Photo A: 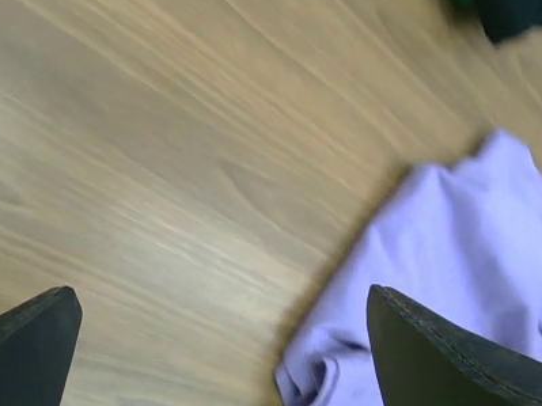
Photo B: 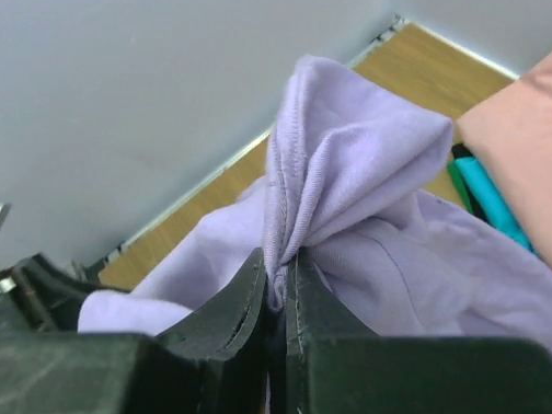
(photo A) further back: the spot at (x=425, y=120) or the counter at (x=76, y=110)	The spot at (x=425, y=120).
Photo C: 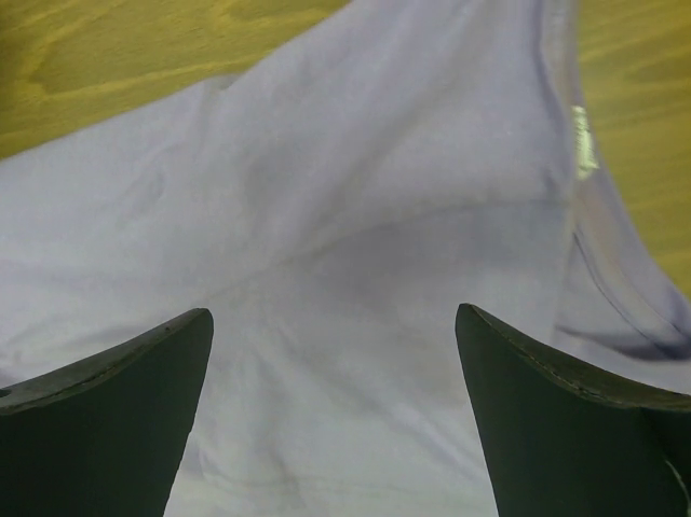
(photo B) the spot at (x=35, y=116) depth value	58.6 cm.
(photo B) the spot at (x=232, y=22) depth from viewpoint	63.9 cm.
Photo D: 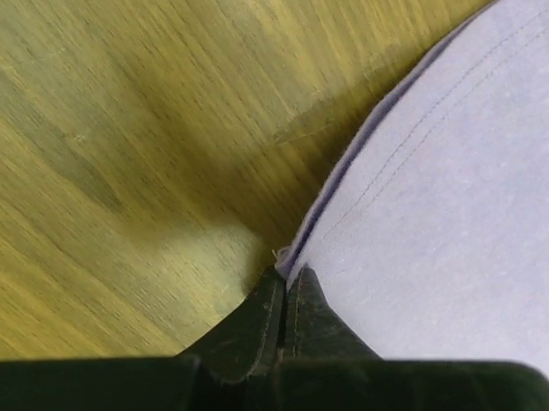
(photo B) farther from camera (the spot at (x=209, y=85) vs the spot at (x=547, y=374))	The spot at (x=209, y=85).
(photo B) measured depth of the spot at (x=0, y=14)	49.4 cm.
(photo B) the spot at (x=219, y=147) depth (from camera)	78.2 cm.
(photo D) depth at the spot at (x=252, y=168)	15.5 cm.
